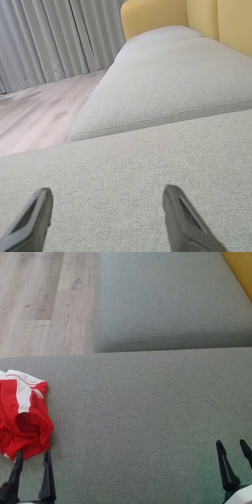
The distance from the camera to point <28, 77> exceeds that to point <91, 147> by 357 cm.
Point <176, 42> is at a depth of 145 cm.
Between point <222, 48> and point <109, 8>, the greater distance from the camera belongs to point <109, 8>.
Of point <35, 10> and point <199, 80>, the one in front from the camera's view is point <199, 80>.
